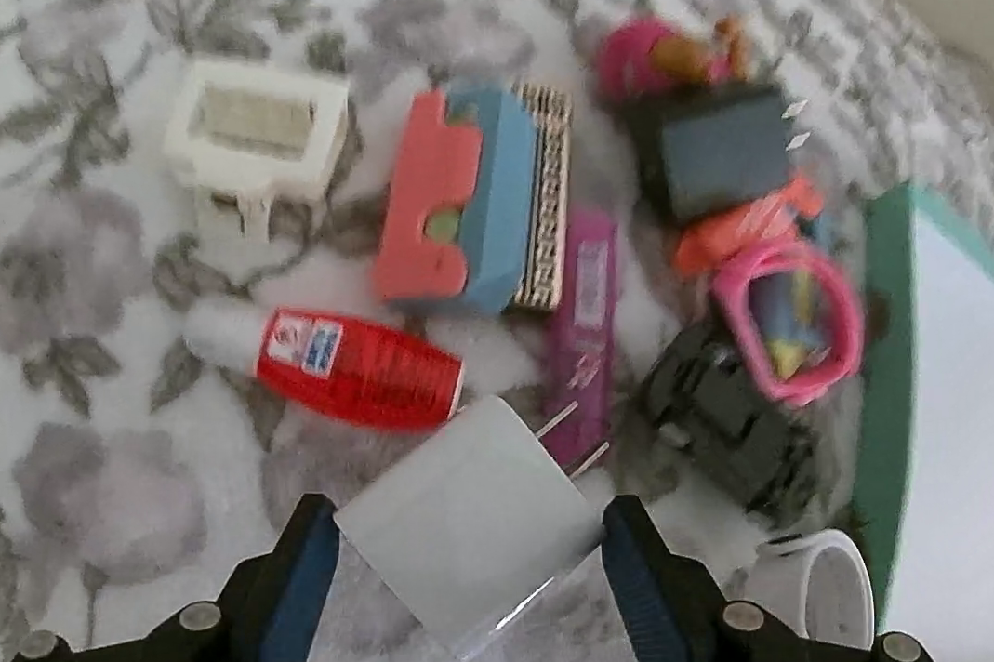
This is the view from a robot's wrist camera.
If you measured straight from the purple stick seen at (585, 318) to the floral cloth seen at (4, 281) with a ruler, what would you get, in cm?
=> I get 18.5 centimetres.
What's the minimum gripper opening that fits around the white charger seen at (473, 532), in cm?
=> 4.1 centimetres wide.
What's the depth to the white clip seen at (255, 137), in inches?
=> I'd estimate 5.7 inches.
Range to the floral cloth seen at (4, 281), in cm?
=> Roughly 13.8 centimetres from the viewpoint.
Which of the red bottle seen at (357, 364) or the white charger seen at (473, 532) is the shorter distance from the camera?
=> The white charger, I think.
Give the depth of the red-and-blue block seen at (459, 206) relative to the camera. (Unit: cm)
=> Roughly 14.8 centimetres from the viewpoint.
